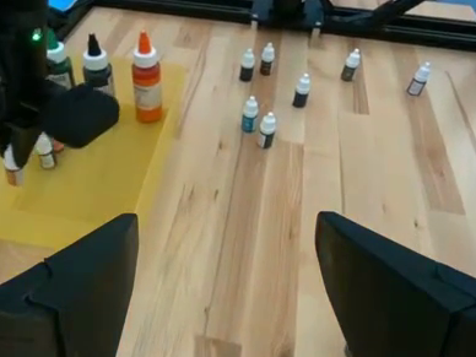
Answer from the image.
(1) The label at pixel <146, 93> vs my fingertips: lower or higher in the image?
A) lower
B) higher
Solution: B) higher
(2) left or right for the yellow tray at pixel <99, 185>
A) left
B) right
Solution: A) left
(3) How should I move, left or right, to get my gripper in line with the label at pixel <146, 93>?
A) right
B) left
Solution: B) left
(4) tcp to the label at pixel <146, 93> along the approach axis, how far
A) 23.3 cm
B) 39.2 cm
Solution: B) 39.2 cm
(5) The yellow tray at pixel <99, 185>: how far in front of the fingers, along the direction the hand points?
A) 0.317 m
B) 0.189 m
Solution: A) 0.317 m
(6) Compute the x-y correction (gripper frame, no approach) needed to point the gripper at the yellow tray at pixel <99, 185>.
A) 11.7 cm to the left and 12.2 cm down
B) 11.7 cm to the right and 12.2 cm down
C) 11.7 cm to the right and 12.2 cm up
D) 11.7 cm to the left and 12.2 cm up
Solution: A) 11.7 cm to the left and 12.2 cm down
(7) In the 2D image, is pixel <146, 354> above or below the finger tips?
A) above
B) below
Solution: B) below
